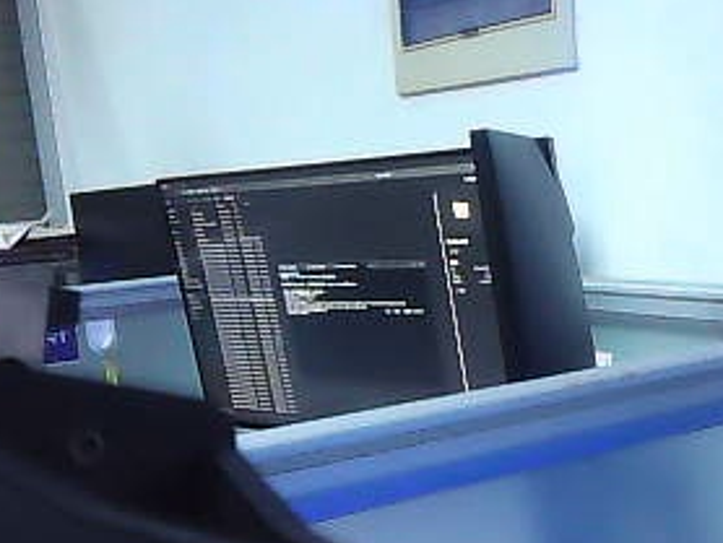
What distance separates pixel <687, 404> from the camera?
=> 27.0 in
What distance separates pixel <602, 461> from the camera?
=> 26.1 in
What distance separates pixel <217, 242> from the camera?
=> 57.5 in
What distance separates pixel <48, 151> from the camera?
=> 120.7 in
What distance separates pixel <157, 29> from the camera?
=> 94.2 in
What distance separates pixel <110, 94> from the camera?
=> 106.9 in
